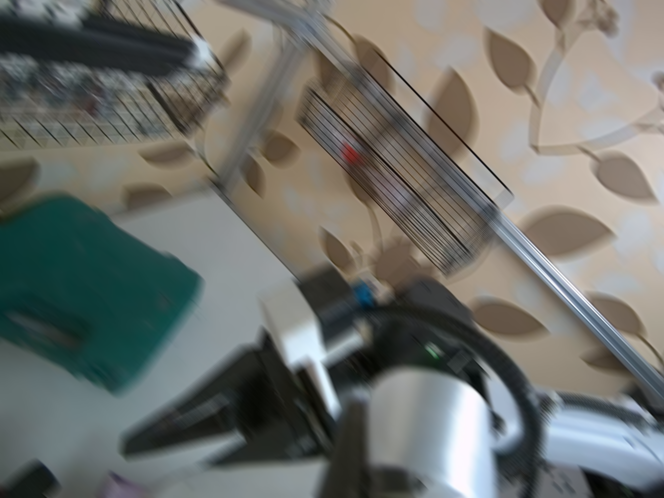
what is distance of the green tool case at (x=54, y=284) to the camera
456 millimetres.
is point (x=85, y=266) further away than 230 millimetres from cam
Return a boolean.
True
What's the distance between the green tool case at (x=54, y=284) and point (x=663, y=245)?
924 millimetres.
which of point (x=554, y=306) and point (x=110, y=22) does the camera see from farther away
Point (x=554, y=306).
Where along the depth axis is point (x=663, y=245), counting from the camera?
501 millimetres.
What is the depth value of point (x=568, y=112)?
501 millimetres.
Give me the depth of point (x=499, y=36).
510 millimetres.
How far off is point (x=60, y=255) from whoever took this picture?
479 millimetres.
